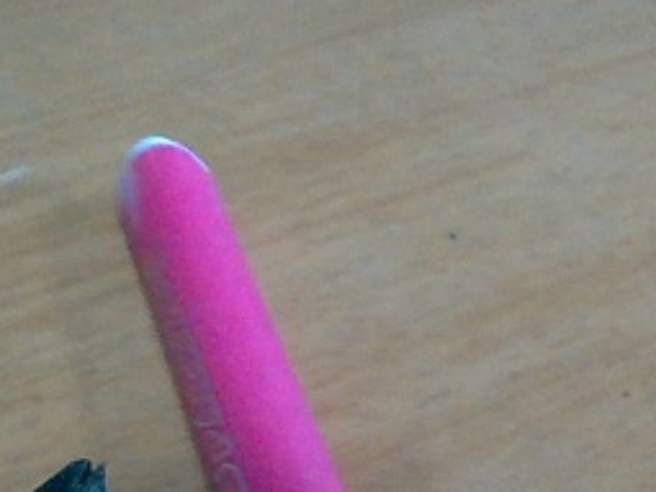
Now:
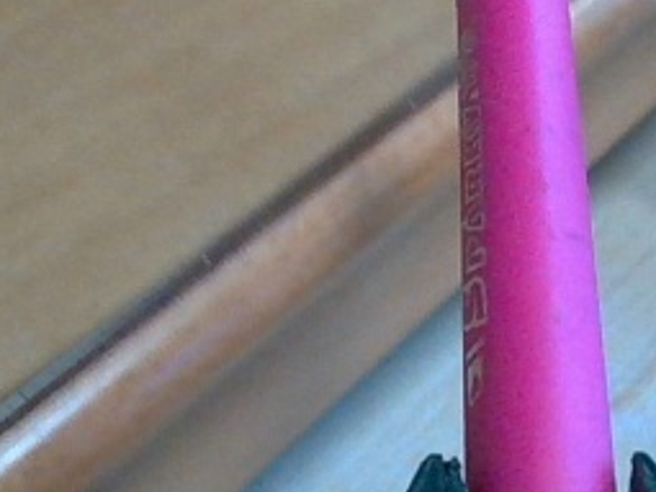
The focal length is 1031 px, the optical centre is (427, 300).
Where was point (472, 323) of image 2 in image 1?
moved
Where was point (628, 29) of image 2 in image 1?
out of view
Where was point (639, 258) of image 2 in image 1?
out of view
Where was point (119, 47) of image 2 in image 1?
out of view
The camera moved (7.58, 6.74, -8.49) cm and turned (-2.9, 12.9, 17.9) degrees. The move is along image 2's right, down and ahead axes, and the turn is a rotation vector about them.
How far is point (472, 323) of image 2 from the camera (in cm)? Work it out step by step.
Match in image 1: it moved, so can't triangulate
Depth by eye ~ 11.5 cm
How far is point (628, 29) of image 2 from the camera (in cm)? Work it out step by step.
Match in image 1: out of view, so can't triangulate
Depth by eye ~ 26.7 cm
